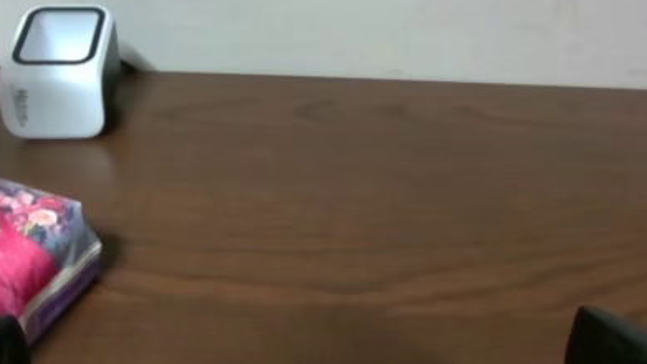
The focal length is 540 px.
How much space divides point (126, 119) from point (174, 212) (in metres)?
0.16

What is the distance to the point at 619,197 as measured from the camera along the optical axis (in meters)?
0.44

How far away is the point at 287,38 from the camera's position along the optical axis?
1.900 ft

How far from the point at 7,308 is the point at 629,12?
2.036 ft

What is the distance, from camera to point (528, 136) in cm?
51.8

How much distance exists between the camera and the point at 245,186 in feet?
1.38

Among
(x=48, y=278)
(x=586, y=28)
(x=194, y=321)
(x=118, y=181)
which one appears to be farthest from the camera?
(x=586, y=28)

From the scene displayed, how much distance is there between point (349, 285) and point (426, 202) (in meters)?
0.11

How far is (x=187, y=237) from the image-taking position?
366 millimetres

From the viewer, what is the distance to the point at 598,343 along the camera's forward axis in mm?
90

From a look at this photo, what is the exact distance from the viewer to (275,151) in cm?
46.8

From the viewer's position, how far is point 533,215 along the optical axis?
413mm

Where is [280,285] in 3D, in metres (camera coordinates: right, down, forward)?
(-0.027, 0.064, 0.334)

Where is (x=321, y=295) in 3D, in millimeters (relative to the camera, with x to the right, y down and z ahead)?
(-1, 68, 328)

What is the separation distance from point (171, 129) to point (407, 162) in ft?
0.71

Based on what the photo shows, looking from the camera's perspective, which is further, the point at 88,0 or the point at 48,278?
the point at 88,0

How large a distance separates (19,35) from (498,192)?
433mm

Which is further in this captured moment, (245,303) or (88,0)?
(88,0)

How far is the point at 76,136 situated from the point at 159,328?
23.9 centimetres

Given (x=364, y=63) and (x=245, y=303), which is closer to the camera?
(x=245, y=303)

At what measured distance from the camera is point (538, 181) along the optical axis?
454mm

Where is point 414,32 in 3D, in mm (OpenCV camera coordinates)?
(97, -161, 580)

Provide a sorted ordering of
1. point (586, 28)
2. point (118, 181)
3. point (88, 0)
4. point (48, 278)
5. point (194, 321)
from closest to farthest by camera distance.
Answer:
point (48, 278) → point (194, 321) → point (118, 181) → point (88, 0) → point (586, 28)
